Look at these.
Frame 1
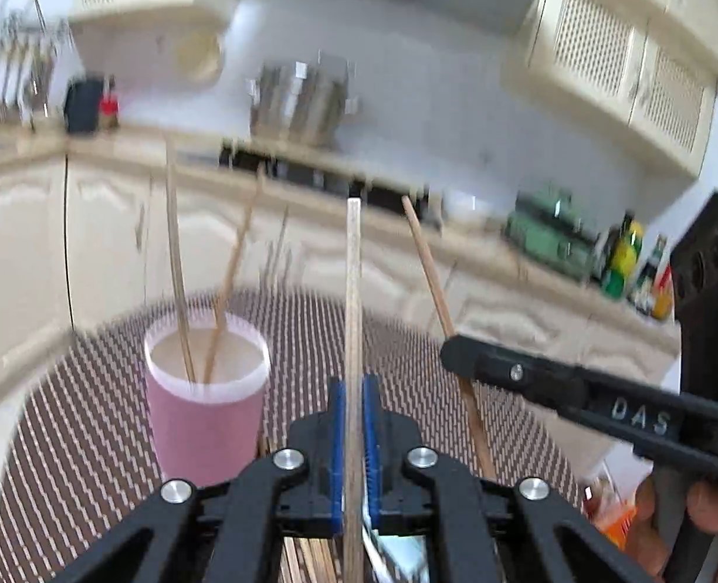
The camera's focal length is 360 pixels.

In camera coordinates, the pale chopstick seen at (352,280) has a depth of 13.9 centimeters.
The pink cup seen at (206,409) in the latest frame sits 17.5 centimeters from the camera.
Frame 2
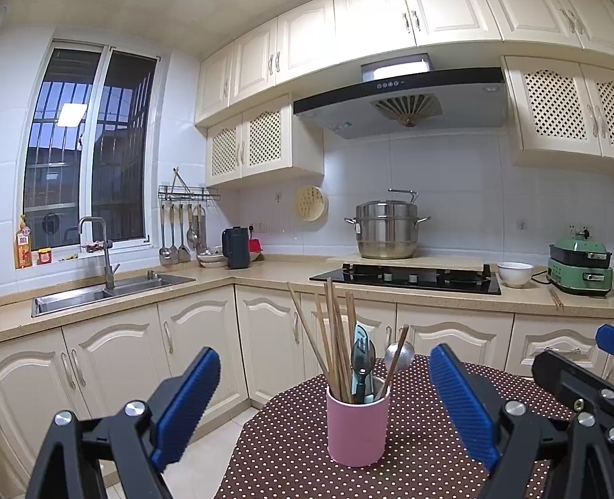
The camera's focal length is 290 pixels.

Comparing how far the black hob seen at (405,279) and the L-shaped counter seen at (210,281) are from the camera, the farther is the L-shaped counter.
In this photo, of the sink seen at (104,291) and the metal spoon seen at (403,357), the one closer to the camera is the metal spoon.
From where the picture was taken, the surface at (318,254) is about 172.3 centimeters away.
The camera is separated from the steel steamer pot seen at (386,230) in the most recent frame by 111.7 centimeters.
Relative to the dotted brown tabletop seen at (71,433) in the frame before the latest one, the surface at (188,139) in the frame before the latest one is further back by 92.9 centimeters.
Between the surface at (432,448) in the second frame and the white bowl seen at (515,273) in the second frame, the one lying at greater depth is the white bowl seen at (515,273) in the second frame.
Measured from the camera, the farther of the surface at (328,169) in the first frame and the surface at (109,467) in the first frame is the surface at (328,169) in the first frame.
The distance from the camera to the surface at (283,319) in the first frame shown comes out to 45.8 centimeters.
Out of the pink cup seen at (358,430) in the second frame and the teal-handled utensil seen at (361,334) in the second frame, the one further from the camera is the teal-handled utensil.
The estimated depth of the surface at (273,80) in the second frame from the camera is 129.6 centimeters.
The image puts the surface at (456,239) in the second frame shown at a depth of 125.6 centimeters.
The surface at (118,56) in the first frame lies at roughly 114.1 centimeters from the camera.
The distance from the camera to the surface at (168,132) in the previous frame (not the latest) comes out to 123.8 centimeters.
